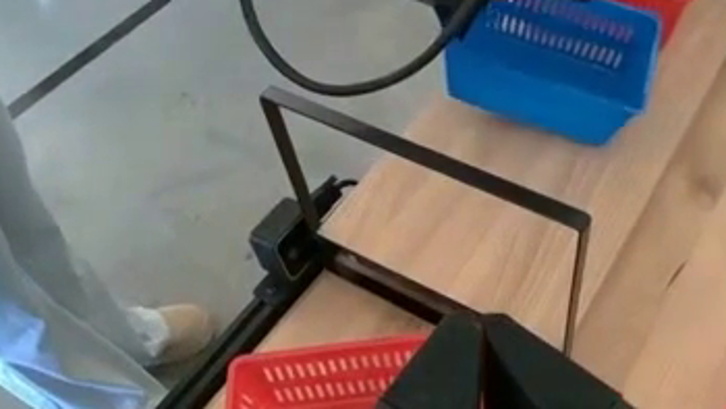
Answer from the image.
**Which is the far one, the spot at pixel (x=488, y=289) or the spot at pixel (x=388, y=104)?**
spot at pixel (x=388, y=104)

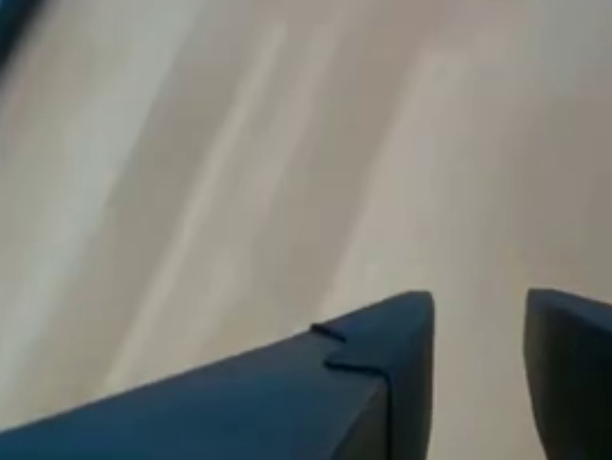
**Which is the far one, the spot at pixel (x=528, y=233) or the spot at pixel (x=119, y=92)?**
spot at pixel (x=119, y=92)

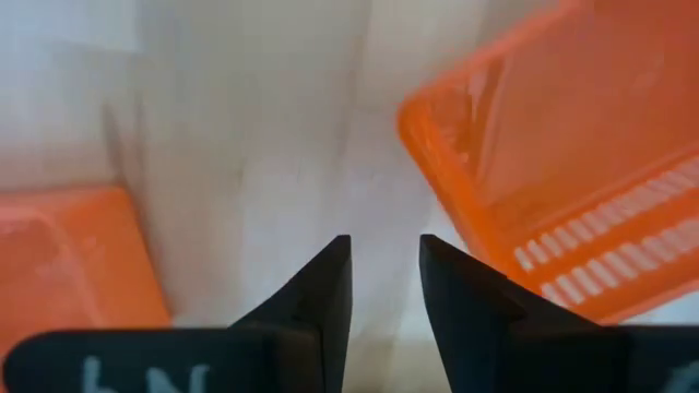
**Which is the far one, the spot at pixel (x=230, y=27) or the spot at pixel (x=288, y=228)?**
spot at pixel (x=288, y=228)

